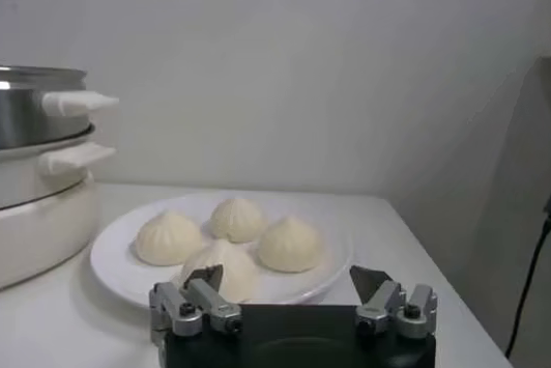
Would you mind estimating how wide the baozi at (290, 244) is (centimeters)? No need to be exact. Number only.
8
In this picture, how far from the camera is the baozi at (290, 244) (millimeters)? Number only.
384
